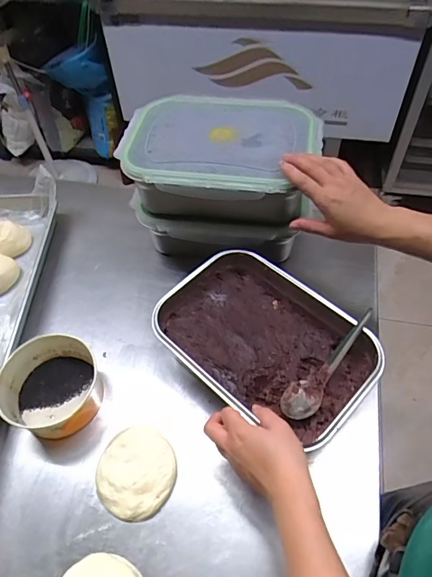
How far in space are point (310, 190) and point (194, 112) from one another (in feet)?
0.85

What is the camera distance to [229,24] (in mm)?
1898

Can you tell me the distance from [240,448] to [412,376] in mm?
1297

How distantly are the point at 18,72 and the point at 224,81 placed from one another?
1.09 meters

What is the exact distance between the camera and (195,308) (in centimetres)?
63.8

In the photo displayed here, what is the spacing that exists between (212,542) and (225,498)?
0.05m

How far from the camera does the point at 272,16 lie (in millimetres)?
1743

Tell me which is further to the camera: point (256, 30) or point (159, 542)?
point (256, 30)

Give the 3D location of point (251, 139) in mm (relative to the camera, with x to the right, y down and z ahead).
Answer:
(53, -223, 632)

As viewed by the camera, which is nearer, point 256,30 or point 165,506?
point 165,506

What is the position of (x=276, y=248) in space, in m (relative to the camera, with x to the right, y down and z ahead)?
(0.100, -0.067, 0.699)

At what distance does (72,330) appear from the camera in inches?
27.35

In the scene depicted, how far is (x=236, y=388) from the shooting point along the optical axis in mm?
555

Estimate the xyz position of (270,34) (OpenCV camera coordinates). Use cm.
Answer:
(24.0, -111.6, 185.9)

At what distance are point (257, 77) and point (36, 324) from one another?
5.559 feet

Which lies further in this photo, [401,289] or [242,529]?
[401,289]

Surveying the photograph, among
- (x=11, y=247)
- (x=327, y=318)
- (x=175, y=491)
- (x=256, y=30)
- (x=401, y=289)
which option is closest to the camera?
(x=175, y=491)

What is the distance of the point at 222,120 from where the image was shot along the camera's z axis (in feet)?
2.20

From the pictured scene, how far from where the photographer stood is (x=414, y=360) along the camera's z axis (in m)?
1.59

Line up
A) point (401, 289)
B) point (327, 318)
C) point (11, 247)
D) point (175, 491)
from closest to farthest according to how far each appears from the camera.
point (175, 491)
point (327, 318)
point (11, 247)
point (401, 289)

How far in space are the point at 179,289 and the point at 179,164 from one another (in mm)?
184

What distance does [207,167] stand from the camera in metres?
0.61

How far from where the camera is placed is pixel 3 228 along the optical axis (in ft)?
2.62
